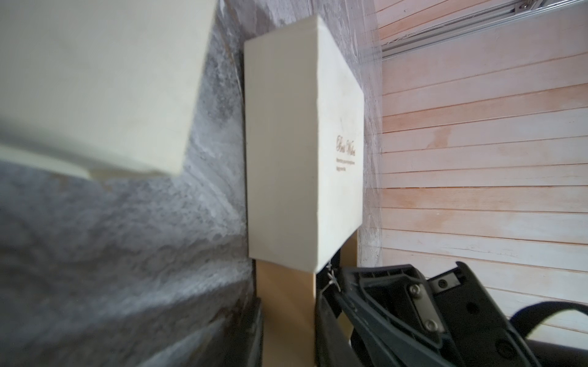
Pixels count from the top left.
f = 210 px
depth difference (the surface at <478, 116> farther than the surface at <171, 328>)	54.0 cm.
the surface at <469, 261> depth value	62.0 cm.
farther item, the surface at <394, 305> vs the surface at <238, 332>	The surface at <394, 305>.
depth to the surface at <333, 20>	21.1 cm.
depth of the surface at <426, 30>	63.2 cm.
est. distance the surface at <478, 116> to the surface at <333, 20>	64.9 cm.
